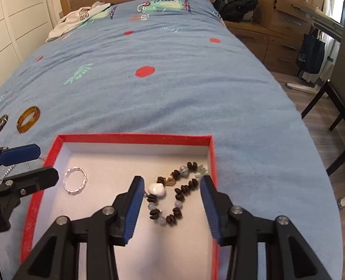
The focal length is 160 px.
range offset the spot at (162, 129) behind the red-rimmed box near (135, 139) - 5 centimetres
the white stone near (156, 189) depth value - 16 centimetres
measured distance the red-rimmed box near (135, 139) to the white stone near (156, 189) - 6 centimetres
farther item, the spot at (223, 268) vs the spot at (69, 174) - the spot at (69, 174)
